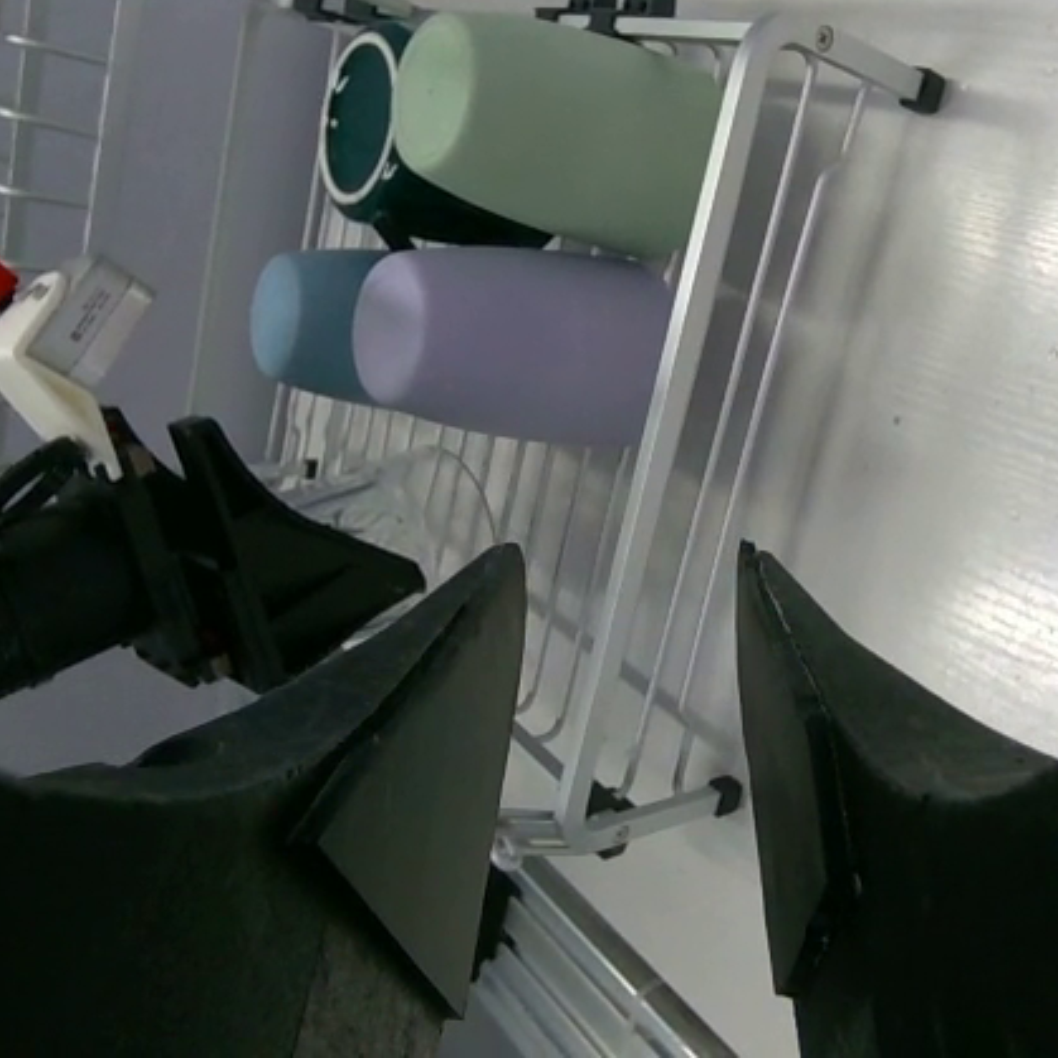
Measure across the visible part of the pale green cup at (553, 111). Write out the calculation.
Actual span ≈ 6.6 cm
Edge pixels: (524, 224), (575, 31)
Span in pixels = √((575 - 524)² + (224 - 31)²) = 200 px
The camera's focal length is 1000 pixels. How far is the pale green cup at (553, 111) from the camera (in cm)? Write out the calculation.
Depth = focal length · actual span / span in pixels = 1000 · 6.6 / 200 = 33.0 cm
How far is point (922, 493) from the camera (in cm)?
36.4
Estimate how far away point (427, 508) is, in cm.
60.4
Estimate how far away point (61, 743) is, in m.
0.756
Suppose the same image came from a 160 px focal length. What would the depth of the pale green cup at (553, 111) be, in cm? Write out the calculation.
Depth = focal length · actual span / span in pixels = 160 · 6.6 / 200 = 5.3 cm
